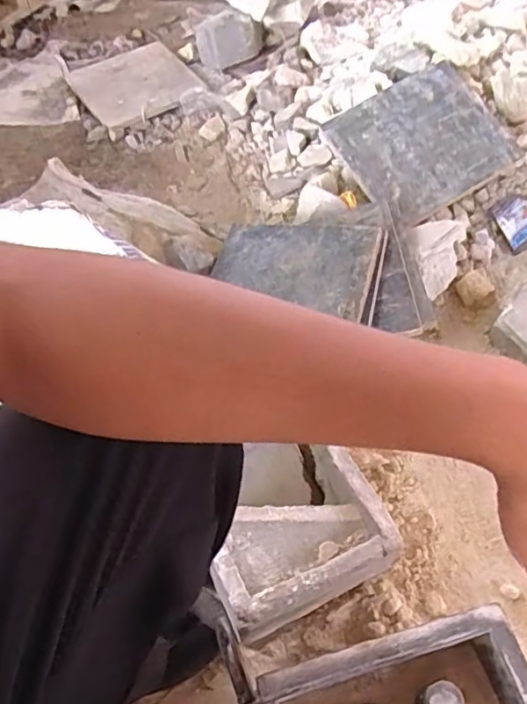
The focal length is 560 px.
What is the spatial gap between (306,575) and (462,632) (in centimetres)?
15.5

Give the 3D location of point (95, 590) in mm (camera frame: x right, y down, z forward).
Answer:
(-85, 121, 278)

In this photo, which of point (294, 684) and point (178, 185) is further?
point (178, 185)

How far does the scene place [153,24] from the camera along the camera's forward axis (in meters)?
1.569

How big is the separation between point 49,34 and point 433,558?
1501mm

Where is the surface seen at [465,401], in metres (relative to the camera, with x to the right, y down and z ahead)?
(0.082, 0.020, 0.222)

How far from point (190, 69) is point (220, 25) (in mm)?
119

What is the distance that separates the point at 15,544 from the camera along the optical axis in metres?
0.274

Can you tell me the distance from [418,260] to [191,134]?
597 mm

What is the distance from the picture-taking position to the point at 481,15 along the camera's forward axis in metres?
1.239

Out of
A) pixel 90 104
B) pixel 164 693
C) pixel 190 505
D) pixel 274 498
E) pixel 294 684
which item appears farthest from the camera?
pixel 90 104

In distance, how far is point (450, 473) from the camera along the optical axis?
727mm

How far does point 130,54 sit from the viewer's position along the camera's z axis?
131.8 centimetres

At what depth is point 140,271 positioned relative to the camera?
9.45 inches

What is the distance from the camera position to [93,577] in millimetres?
279

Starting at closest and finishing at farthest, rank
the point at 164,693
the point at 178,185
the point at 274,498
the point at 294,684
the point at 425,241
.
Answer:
1. the point at 294,684
2. the point at 164,693
3. the point at 274,498
4. the point at 425,241
5. the point at 178,185

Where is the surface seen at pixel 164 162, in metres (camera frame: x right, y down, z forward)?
(-0.198, -0.379, 1.172)

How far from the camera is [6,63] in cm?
137.1

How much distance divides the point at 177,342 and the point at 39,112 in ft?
3.927

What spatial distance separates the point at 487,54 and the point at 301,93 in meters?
0.375

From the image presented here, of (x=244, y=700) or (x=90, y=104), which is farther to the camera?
(x=90, y=104)

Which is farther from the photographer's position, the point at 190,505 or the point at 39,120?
the point at 39,120

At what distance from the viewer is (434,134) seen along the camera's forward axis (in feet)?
3.251
